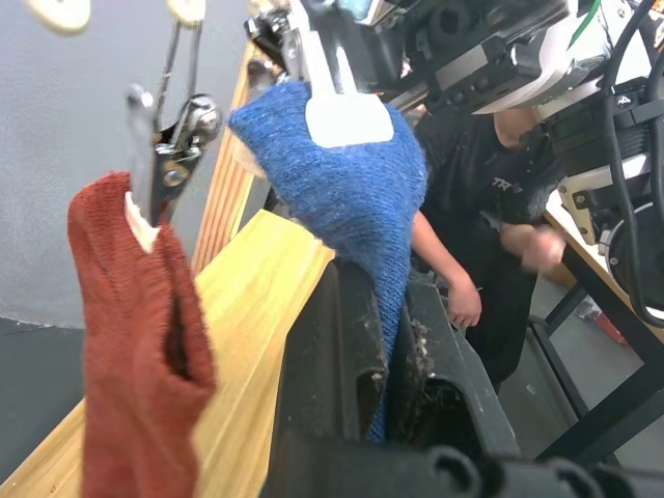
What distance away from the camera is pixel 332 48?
0.108m

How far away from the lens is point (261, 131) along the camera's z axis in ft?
0.263

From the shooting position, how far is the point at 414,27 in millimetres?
137

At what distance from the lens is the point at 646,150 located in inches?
8.70

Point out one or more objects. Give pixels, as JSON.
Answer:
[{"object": "dark shirt", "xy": [488, 206]}, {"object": "rust-red sock", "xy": [140, 342]}]

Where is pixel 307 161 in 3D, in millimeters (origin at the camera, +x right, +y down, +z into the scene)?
(-4, -17, 78)

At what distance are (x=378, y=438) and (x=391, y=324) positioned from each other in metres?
0.019

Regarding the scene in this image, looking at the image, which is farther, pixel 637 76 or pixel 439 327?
pixel 637 76

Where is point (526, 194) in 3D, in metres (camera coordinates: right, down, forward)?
(0.434, -0.121, 0.898)

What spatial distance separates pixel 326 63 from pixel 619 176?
197 mm

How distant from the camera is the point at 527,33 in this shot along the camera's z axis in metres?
0.128

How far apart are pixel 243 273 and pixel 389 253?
479mm

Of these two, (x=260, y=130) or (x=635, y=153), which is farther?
(x=635, y=153)

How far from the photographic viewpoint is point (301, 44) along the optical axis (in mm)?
106

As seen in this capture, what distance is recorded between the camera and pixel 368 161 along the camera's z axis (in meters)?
0.080

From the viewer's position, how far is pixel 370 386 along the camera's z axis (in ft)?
0.199

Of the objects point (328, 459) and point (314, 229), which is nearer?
point (328, 459)

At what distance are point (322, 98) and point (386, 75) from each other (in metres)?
0.057
